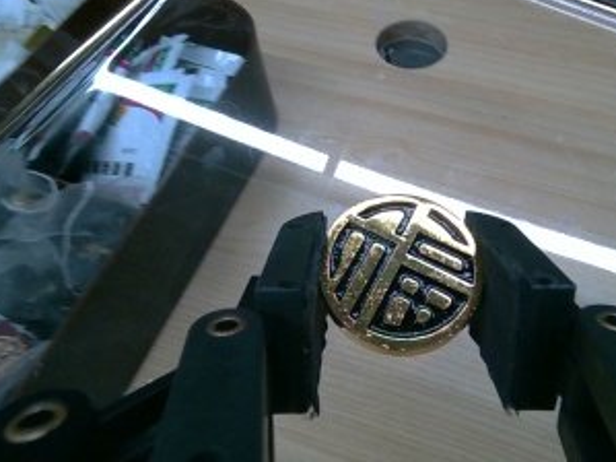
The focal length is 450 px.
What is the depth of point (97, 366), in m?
0.181
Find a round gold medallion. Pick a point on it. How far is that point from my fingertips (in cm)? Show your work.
Where the fingertips would meet: at (393, 240), depth ≈ 11.2 cm
Round gold medallion: at (398, 271), depth ≈ 8.8 cm
Forward = object depth - fingertip depth = 8.8 - 11.2 = -2.4 cm
Right of the fingertips ≈ -0.1 cm
Down from the fingertips ≈ 0.5 cm
Straight-line distance = √(forward² + right² + down²) = √((-2.4)² + (-0.1)² + 0.5²) = 2.5 cm
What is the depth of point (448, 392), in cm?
20.1
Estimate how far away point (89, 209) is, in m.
0.186
